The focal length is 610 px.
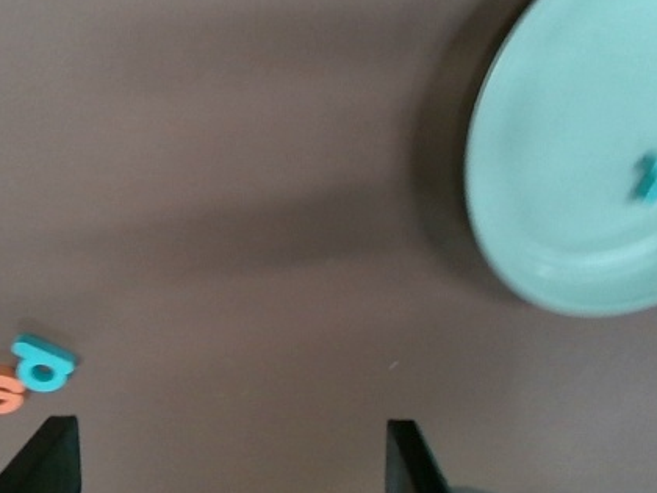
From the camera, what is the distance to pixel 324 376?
350 millimetres

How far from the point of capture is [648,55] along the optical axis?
299mm

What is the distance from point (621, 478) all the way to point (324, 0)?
1.294ft

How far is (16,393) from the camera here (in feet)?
0.978

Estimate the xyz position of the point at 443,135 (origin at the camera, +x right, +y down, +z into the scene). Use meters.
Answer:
(0.055, -0.054, 0.298)

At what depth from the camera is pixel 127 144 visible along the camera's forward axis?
0.264 meters

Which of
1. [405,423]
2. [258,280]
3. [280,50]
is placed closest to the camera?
[405,423]

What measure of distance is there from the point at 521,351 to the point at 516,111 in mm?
154

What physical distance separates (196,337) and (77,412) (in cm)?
7.9

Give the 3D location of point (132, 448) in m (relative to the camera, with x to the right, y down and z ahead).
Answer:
(-0.113, 0.116, 0.342)

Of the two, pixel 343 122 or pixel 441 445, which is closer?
pixel 343 122

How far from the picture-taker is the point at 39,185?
0.262m

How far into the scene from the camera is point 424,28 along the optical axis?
271mm

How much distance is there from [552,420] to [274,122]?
27.5cm

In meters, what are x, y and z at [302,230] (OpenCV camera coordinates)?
(-0.013, -0.008, 0.304)

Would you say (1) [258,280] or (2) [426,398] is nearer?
(1) [258,280]

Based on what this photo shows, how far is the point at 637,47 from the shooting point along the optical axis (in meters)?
0.295

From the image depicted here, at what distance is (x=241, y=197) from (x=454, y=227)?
4.49 inches

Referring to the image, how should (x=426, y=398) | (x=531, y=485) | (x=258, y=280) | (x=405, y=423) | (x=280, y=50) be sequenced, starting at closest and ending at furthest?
(x=405, y=423)
(x=280, y=50)
(x=258, y=280)
(x=426, y=398)
(x=531, y=485)

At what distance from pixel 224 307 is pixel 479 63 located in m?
0.174

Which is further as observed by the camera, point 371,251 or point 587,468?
point 587,468

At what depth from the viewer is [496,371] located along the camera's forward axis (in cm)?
37.9

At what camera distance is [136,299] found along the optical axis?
11.81 inches
